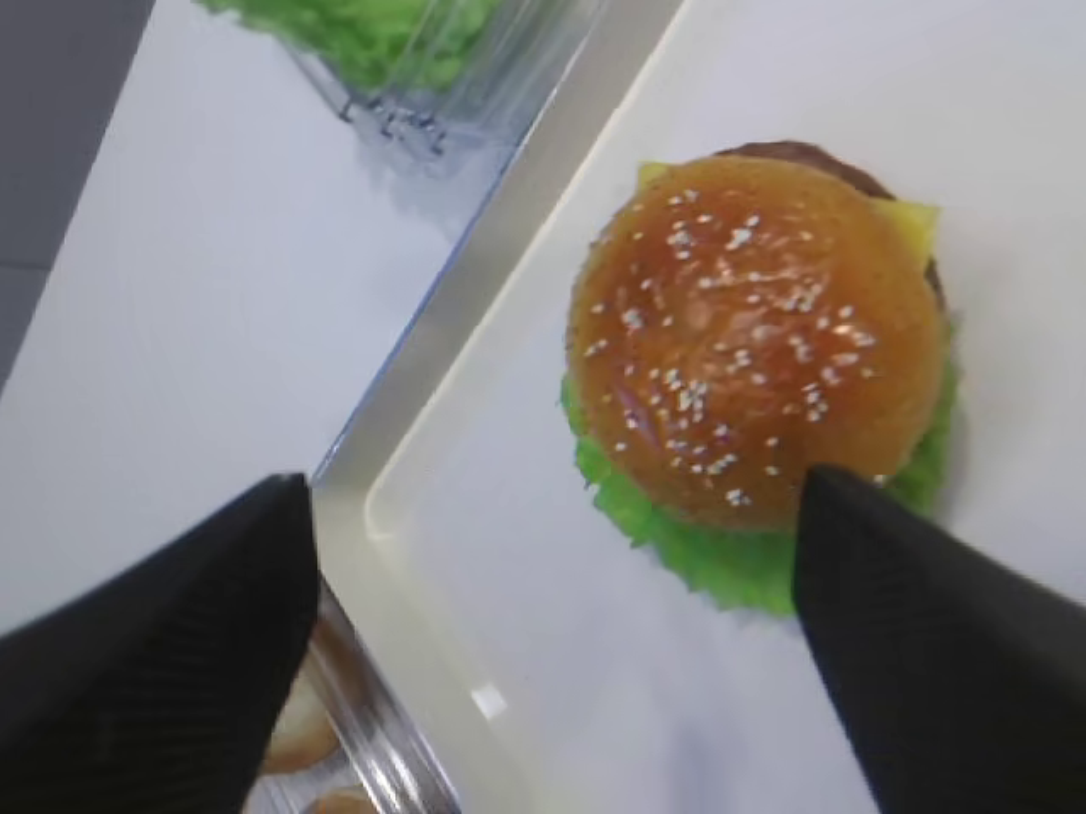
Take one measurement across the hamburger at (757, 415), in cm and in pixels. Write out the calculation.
Real size ≈ 13.1 cm
Endpoints: (741, 608), (781, 142)
Size in the image = √((781 - 741)² + (608 - 142)²) = 468 px
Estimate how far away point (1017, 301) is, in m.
0.216
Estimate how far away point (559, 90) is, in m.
0.276
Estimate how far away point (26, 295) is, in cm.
92.4
